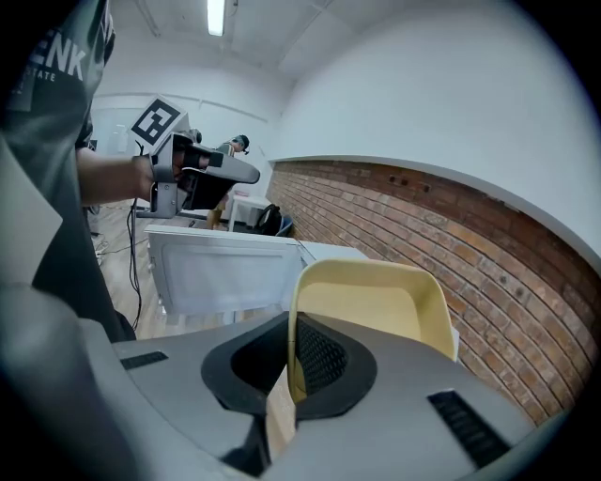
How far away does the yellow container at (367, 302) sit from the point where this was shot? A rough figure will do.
14 cm
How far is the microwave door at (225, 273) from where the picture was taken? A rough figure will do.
33 cm
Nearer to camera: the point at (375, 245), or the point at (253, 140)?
the point at (375, 245)
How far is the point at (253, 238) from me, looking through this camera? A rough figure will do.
32 cm
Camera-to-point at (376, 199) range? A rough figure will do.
74 cm
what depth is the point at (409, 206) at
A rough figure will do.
57 cm
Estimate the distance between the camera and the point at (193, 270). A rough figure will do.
28 cm
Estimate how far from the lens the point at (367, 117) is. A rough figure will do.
63 cm
